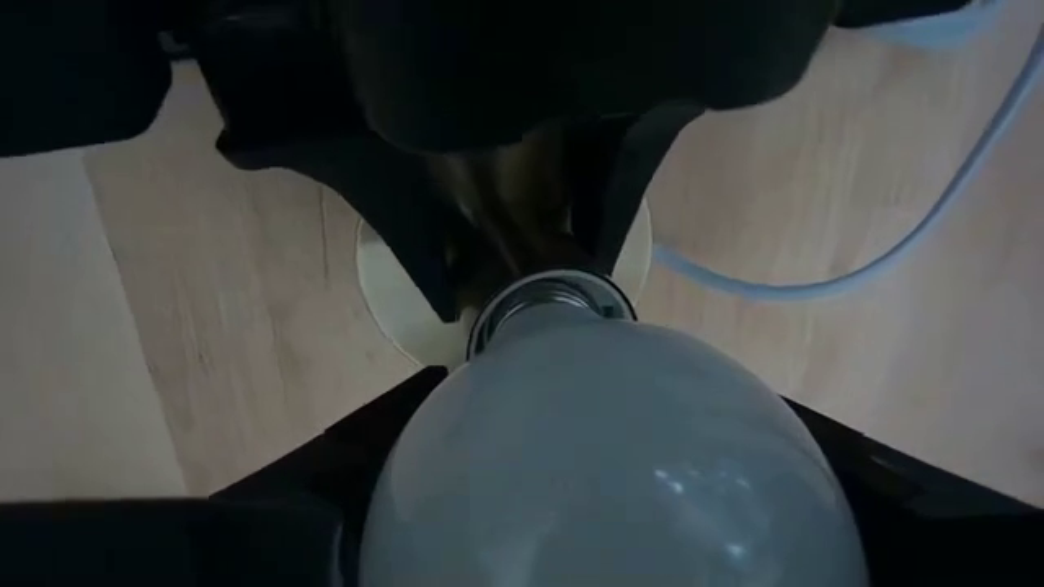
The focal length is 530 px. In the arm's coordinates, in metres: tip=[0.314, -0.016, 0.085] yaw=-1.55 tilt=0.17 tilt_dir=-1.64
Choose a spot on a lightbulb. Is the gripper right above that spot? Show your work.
Lightbulb: at (604, 449)
Where the gripper would land: (514, 257)
Gap right in the image ~ -0.010 m (as if seen from straight overhead; perspective puts the point's pixel right of the landing spot)
Gap up in the image ~ 0.020 m (as if seen from straight overhead; perspective puts the point's pixel below the landing spot)
Image right, in the arm's axes = (cos(yaw), sin(yaw)) = (cos(-1.55), sin(-1.55)) = (0.021, -1.000)
Image up, in the arm's axes = (-sin(yaw), cos(yaw)) = (1.000, 0.021)
Move = gap right * image right + gap up * image up = -0.010 * (0.021, -1.000) + 0.020 * (1.000, 0.021) = (0.020, 0.010) m
New position = tip + move = (0.314, -0.016) + (0.020, 0.010) = (0.334, -0.006) m
Distance to move = sqrt(0.020**2 + 0.010**2) = 0.022 m
Lined up (within 0.02 m)? 0.022 >= 0.02, so no
